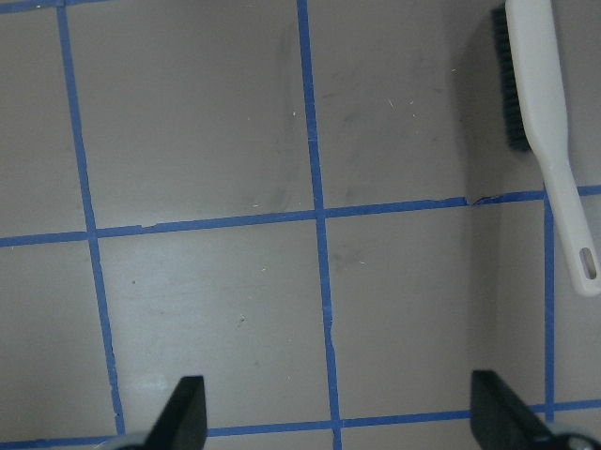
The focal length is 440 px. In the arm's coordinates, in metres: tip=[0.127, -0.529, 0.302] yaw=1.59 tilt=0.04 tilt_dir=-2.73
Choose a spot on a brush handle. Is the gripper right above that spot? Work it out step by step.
Brush handle: at (568, 213)
Spot straight below the gripper: (321, 261)
Error right in the image ≈ 0.215 m
Error up in the image ≈ 0.048 m
Image right, in the arm's axes = (cos(yaw), sin(yaw)) = (cos(1.59), sin(1.59)) = (-0.019, 1.000)
Image up, in the arm's axes = (-sin(yaw), cos(yaw)) = (-1.000, -0.019)
Move = error right × image right + error up × image up = 0.215 × (-0.019, 1.000) + 0.048 × (-1.000, -0.019) = (-0.052, 0.214) m
New position = tip + move = (0.127, -0.529) + (-0.052, 0.214) = (0.075, -0.315) m
Distance to move = √((-0.052)² + 0.214²) = 0.220 m
Lined up (within 0.02 m)? 0.220 ≥ 0.02, so no
